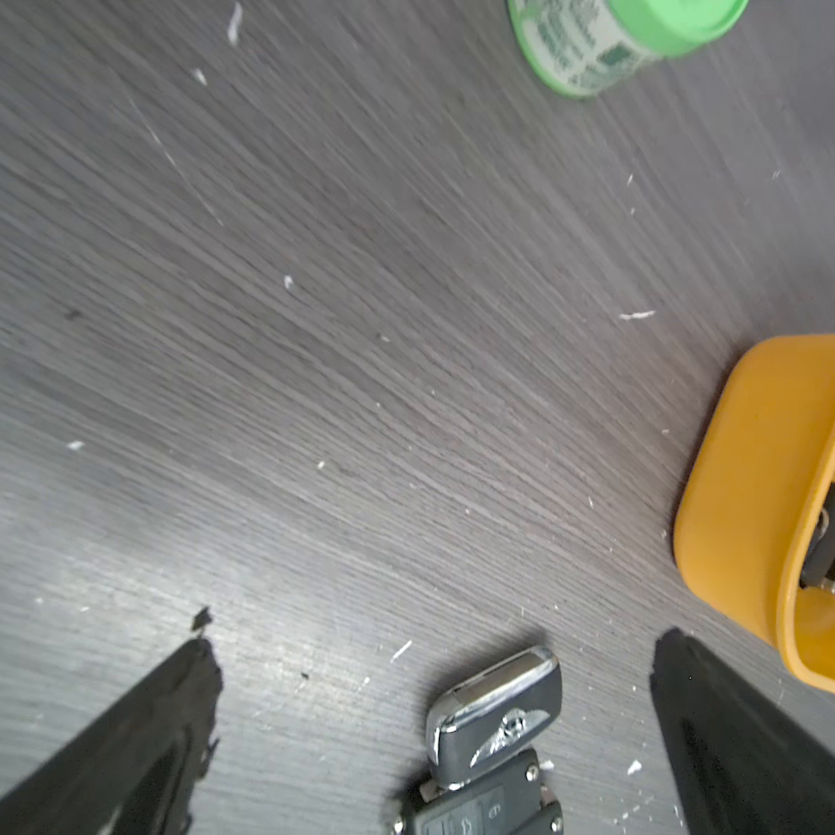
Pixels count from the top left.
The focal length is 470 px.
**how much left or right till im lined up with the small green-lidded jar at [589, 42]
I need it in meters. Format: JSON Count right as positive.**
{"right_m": 0.053}

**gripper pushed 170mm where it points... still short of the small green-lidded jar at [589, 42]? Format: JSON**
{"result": false}

